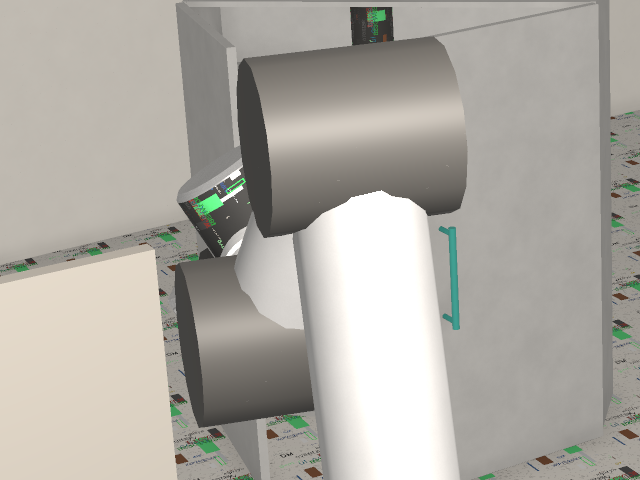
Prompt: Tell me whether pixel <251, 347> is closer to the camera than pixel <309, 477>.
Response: Yes

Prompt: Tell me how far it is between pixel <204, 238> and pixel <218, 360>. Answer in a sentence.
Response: The distance separating pixel <204, 238> and pixel <218, 360> is roughly 0.323 m.

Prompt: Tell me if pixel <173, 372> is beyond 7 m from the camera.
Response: No

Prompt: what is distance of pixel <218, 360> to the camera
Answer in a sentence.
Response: From the viewpoint of this photo, pixel <218, 360> is 1.016 m away.

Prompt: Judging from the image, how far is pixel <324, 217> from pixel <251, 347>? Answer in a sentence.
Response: Pixel <251, 347> lies at a distance from pixel <324, 217> of about 0.095 m.

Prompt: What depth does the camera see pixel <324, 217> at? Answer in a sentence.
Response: The distance from the camera to pixel <324, 217> is 0.967 m.

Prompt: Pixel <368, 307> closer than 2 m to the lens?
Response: Yes

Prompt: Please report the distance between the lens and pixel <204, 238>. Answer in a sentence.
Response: Pixel <204, 238> lies at roughly 1.331 m from the camera.

